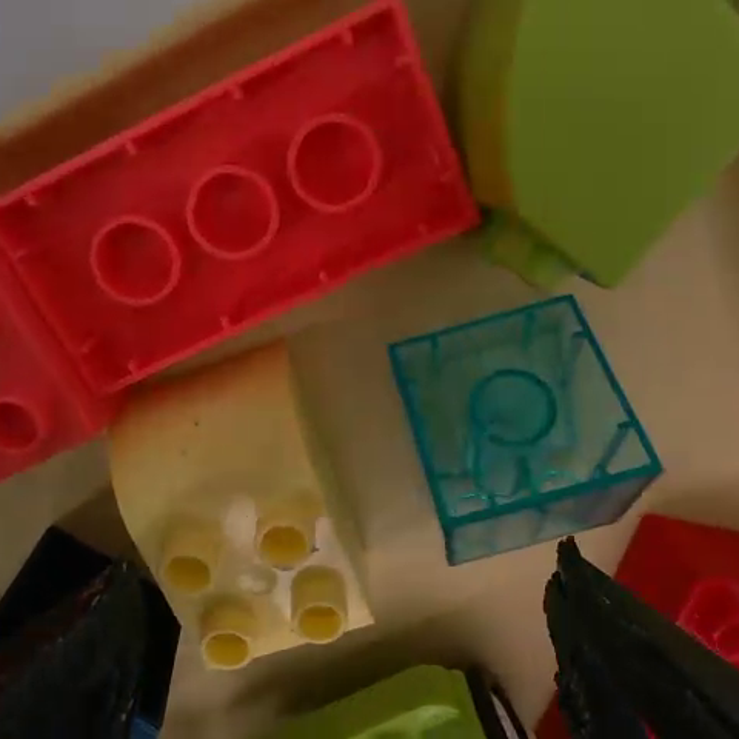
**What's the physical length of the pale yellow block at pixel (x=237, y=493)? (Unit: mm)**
50 mm

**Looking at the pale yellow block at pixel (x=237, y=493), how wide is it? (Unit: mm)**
33 mm

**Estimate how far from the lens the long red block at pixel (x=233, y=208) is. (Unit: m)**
0.089 m

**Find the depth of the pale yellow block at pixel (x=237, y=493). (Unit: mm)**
98 mm

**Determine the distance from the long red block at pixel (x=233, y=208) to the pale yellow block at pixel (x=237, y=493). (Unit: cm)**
4.5 cm

